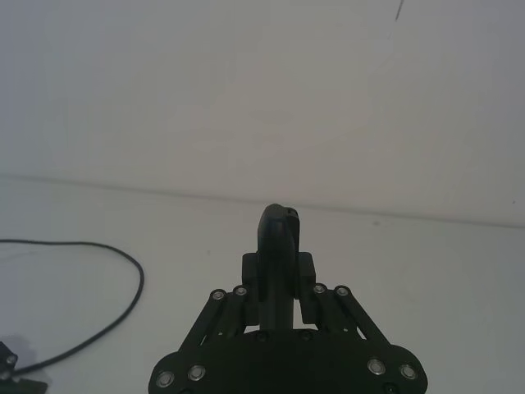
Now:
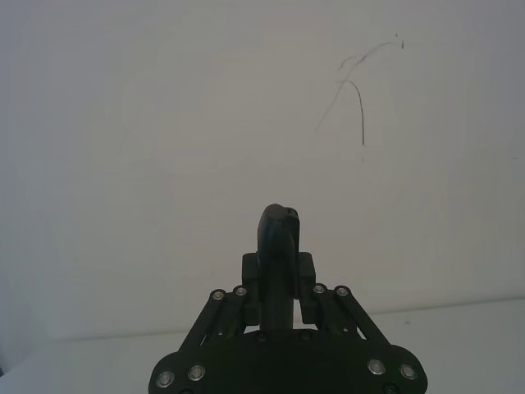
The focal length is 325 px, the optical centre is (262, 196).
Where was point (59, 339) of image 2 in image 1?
[2, 171]
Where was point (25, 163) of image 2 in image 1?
out of view
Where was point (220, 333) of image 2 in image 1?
on the gripper
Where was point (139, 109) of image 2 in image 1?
out of view
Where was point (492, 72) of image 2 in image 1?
out of view
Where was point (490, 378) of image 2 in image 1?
[445, 277]
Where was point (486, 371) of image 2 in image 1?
[443, 272]
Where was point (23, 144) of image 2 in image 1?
out of view
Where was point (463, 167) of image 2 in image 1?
[494, 73]
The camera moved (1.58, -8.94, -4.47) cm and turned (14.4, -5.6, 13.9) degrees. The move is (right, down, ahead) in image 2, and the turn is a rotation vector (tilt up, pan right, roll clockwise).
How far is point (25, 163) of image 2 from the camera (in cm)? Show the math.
Same point in image 1: out of view, so can't triangulate
Depth ≈ 63.7 cm
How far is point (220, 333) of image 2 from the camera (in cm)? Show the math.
Same point in image 1: it moves with the camera, so can't triangulate
Depth ≈ 12.6 cm
